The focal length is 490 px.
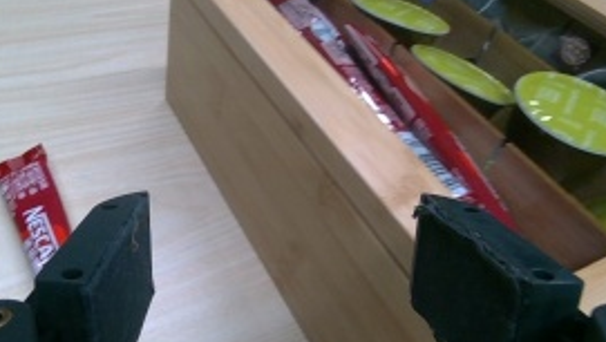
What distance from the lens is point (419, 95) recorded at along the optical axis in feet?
0.71

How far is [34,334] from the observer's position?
0.06 meters

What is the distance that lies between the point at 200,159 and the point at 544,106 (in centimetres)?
16.1

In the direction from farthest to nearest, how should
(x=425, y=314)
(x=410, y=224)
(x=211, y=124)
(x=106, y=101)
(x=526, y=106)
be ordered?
(x=106, y=101), (x=211, y=124), (x=526, y=106), (x=410, y=224), (x=425, y=314)

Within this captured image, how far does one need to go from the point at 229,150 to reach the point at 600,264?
0.15m

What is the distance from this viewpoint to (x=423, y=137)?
20.2cm

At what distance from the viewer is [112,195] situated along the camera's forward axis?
227 mm

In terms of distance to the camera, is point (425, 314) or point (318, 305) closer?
point (425, 314)

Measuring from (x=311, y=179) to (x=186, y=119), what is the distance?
0.386 ft

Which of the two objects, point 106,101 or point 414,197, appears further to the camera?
point 106,101

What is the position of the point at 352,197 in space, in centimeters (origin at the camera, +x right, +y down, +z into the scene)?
(1.5, 0.9, 15.5)

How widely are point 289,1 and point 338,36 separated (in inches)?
1.26

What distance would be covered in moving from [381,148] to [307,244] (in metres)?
0.05

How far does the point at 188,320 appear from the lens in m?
0.19

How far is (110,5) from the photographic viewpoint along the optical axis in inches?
13.71

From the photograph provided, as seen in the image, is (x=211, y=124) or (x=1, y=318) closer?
(x=1, y=318)

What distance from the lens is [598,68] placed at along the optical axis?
0.962 ft

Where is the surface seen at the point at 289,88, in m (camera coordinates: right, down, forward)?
(-0.005, -0.029, 0.172)

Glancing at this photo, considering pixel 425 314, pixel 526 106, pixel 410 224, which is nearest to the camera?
pixel 425 314

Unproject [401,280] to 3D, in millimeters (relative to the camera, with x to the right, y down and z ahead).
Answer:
(28, 32, 143)

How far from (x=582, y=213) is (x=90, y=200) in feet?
0.66

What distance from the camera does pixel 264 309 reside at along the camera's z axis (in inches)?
8.06

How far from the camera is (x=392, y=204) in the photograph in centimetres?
14.3
